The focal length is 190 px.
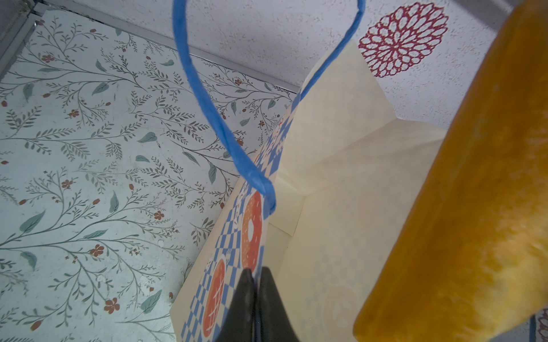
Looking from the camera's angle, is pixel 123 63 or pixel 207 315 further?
pixel 123 63

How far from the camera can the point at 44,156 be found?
29.3 centimetres

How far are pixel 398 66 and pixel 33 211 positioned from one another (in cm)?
75.7

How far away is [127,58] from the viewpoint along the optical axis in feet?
1.25

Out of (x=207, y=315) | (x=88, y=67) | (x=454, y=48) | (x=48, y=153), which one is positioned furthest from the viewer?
(x=454, y=48)

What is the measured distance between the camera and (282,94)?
49.4 centimetres

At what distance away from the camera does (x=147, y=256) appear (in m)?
0.30

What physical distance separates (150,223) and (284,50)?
0.45 metres

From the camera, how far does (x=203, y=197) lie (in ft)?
1.17

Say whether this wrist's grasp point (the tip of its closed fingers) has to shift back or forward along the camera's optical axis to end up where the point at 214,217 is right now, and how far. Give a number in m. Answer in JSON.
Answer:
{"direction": "forward", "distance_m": 0.258}

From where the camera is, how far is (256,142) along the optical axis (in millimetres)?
427

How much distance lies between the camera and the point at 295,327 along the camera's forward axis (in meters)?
0.23

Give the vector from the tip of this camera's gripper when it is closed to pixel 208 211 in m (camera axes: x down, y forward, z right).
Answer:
(0.020, 0.258, -0.090)

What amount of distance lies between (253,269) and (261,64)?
508mm

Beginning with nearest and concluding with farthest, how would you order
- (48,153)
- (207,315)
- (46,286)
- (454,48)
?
(207,315), (46,286), (48,153), (454,48)

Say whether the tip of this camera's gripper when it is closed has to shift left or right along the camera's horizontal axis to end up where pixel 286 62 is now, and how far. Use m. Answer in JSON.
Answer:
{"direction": "right", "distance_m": 0.073}

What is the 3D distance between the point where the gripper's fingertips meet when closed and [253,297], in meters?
0.02

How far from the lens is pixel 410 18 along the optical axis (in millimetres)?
377

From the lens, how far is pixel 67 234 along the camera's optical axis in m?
0.28

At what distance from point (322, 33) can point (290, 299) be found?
1.585 ft

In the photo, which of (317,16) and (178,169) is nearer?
(178,169)

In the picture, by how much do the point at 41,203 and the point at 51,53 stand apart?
25.2cm

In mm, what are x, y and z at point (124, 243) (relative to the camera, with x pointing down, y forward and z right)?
(107, 297, -206)

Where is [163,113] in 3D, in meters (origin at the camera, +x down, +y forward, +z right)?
(-0.104, 0.375, -0.183)

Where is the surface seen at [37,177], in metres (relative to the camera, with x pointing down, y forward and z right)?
(0.012, 0.283, -0.327)

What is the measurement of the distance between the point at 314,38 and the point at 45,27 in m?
0.52

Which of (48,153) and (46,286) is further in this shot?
(48,153)
